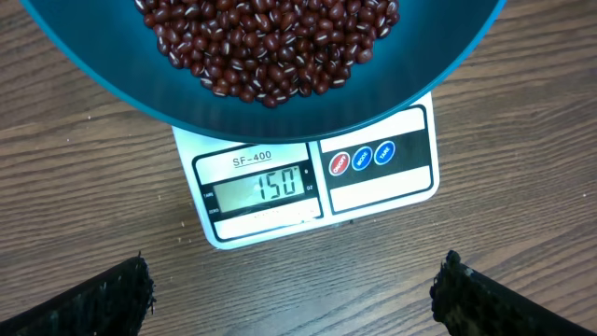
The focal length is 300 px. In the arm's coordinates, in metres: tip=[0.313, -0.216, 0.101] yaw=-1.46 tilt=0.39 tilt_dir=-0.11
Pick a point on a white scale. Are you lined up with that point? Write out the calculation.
White scale: at (274, 190)
Spot straight below the gripper: (284, 211)
Offset right in the picture ≈ -0.007 m
Offset up in the picture ≈ 0.014 m
Picture right, in the arm's axes = (cos(yaw), sin(yaw)) = (cos(-1.46), sin(-1.46)) = (0.111, -0.994)
Picture up, in the arm's axes = (-sin(yaw), cos(yaw)) = (0.994, 0.111)
Move = offset right × picture right + offset up × picture up = -0.007 × (0.111, -0.994) + 0.014 × (0.994, 0.111) = (0.013, 0.009) m
Goal = tip + move = (0.313, -0.216) + (0.013, 0.009) = (0.326, -0.207) m
Distance to move = √(0.013² + 0.009²) = 0.016 m
Lined up (within 0.02 m)? 0.016 < 0.02, so yes
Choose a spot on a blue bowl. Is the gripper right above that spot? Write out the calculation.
Blue bowl: at (96, 28)
Spot straight below the gripper: (284, 211)
Offset right in the picture ≈ -0.072 m
Offset up in the picture ≈ 0.083 m
Picture right, in the arm's axes = (cos(yaw), sin(yaw)) = (cos(-1.46), sin(-1.46)) = (0.111, -0.994)
Picture up, in the arm's axes = (-sin(yaw), cos(yaw)) = (0.994, 0.111)
Move = offset right × picture right + offset up × picture up = -0.072 × (0.111, -0.994) + 0.083 × (0.994, 0.111) = (0.075, 0.081) m
Goal = tip + move = (0.313, -0.216) + (0.075, 0.081) = (0.388, -0.135) m
Distance to move = √(0.075² + 0.081²) = 0.110 m
Lined up (within 0.02 m)? 0.110 ≥ 0.02, so no
